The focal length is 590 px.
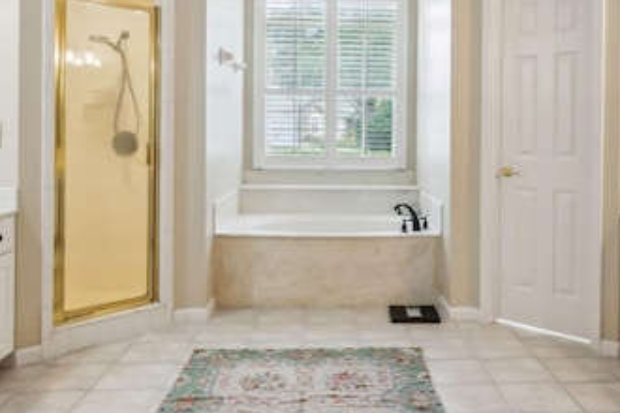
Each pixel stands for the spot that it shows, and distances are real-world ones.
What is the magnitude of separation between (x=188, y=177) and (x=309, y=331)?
3.80ft

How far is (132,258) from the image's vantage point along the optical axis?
364cm

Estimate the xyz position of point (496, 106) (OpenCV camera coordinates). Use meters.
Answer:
(1.12, -0.60, 3.42)

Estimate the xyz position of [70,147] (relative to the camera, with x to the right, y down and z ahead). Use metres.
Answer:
(-1.26, -0.33, 3.28)

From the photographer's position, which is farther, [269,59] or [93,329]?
[269,59]

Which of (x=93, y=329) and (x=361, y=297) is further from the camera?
(x=361, y=297)

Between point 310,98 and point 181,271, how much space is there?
2242 millimetres

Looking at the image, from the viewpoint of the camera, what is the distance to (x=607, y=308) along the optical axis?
307 cm

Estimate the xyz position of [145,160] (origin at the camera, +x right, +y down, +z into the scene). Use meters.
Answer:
(-0.95, -0.28, 3.58)

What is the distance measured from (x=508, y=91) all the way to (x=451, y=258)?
1.08 m

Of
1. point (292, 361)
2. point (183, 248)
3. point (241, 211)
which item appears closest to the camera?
point (292, 361)

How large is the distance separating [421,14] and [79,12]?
2766mm

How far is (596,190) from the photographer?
303cm

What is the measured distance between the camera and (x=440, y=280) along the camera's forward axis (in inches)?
155

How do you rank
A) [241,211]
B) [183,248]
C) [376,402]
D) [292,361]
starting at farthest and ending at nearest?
[241,211] > [183,248] > [292,361] > [376,402]

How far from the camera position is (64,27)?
10.4 ft

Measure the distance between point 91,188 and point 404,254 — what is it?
77.5 inches

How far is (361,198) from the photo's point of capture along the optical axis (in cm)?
507

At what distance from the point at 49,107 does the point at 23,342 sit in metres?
1.15

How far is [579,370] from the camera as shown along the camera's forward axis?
114 inches

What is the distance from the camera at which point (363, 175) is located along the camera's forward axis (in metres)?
5.29

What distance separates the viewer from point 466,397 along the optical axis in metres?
2.66

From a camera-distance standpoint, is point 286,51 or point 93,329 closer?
point 93,329
